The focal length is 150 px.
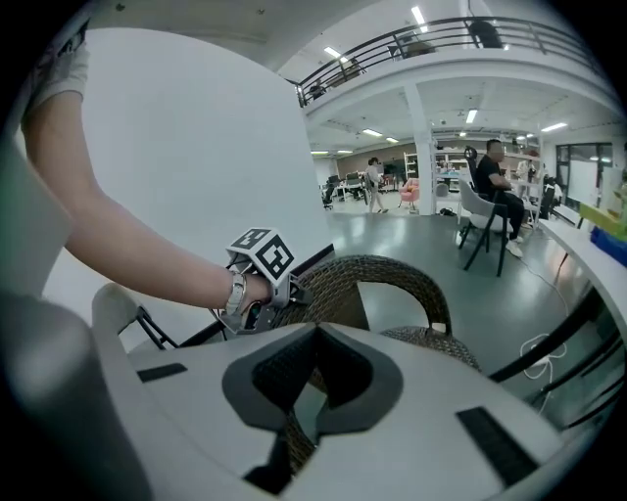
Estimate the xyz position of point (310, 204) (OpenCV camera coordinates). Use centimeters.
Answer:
(-7.8, -48.8, 155.3)

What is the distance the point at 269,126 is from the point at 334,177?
5336mm

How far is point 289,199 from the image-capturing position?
1.341 metres

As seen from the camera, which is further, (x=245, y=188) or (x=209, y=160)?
(x=245, y=188)

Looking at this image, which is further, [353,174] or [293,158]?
[353,174]

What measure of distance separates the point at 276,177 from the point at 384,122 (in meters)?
4.884

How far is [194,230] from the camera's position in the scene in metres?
0.792

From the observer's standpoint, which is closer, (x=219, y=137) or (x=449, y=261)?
(x=219, y=137)

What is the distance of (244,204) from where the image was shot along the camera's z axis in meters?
1.032

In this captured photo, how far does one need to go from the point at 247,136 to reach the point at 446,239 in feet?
7.859

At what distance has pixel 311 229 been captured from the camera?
5.271ft

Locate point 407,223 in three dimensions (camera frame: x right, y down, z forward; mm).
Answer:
(1511, -447, 2249)

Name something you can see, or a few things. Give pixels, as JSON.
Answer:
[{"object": "chair", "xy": [392, 278]}]

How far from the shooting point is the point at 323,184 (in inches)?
238.23

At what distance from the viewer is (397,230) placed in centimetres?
209.2

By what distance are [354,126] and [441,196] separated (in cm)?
361.4

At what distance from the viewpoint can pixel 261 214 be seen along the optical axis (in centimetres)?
115.2

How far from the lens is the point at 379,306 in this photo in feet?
3.268
